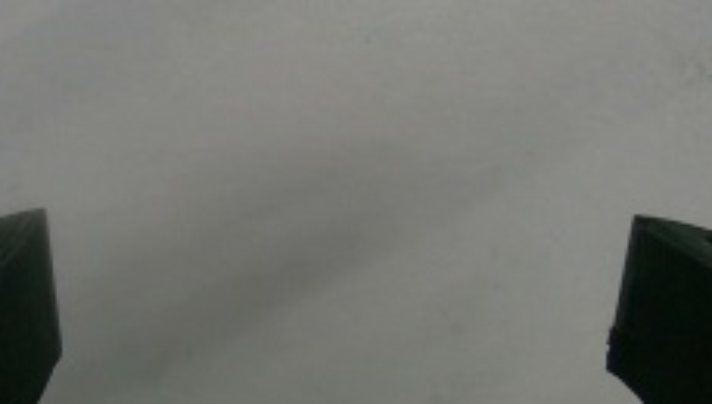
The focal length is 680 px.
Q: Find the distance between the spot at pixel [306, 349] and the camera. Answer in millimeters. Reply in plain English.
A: The depth of the spot at pixel [306, 349] is 156 mm.
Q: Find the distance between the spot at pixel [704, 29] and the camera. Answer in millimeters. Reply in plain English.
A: The depth of the spot at pixel [704, 29] is 169 mm.
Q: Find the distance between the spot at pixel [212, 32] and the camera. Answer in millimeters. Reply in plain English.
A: The depth of the spot at pixel [212, 32] is 144 mm.
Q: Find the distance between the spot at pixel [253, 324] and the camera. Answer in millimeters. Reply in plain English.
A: The depth of the spot at pixel [253, 324] is 153 mm.
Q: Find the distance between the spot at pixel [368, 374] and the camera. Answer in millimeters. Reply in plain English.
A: The depth of the spot at pixel [368, 374] is 160 mm.
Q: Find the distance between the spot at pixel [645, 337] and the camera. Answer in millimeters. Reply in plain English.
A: The depth of the spot at pixel [645, 337] is 92 mm.
